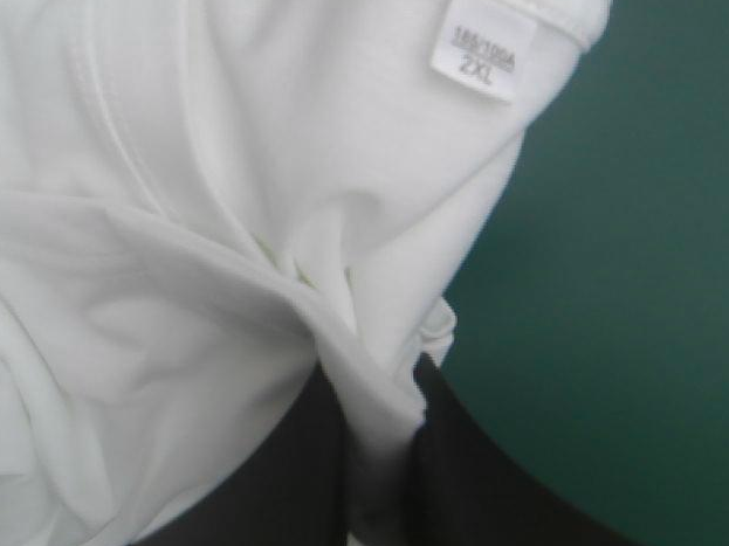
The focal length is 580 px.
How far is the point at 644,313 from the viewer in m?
0.174

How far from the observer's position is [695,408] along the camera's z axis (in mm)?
182

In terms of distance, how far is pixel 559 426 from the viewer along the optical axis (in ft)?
0.606

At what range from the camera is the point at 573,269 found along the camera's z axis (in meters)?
0.171

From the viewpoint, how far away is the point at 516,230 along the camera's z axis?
168 millimetres

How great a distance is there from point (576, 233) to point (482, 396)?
0.058m

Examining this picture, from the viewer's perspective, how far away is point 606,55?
0.154m

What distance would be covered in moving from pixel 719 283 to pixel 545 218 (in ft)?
0.180

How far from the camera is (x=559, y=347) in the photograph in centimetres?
17.8

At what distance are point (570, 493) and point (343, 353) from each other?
0.124 m

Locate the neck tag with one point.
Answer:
[483, 53]

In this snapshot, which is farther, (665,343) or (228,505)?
(665,343)

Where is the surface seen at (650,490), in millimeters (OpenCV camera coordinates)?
(91, 69, 190)

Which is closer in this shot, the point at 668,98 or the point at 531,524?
the point at 531,524

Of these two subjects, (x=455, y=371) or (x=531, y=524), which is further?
(x=455, y=371)

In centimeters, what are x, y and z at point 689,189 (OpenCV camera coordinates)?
(9.2, -2.4, 16.3)

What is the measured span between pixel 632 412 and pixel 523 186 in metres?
0.080

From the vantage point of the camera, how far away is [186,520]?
0.066m
